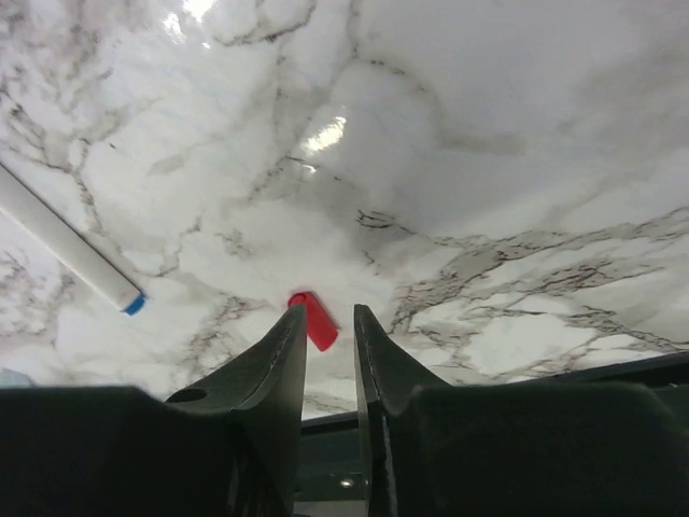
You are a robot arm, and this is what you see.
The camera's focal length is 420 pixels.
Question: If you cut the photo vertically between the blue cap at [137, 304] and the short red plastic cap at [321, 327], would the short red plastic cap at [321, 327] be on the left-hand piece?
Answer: no

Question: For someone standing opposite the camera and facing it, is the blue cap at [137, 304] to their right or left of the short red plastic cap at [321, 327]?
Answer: right

